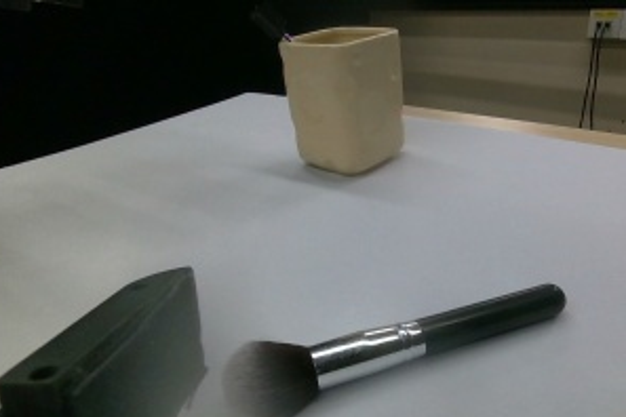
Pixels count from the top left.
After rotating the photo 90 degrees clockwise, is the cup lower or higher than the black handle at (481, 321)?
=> Higher
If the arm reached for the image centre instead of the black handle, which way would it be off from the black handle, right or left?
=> Left
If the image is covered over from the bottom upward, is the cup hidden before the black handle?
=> No
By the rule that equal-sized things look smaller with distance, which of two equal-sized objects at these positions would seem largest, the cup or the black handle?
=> The black handle
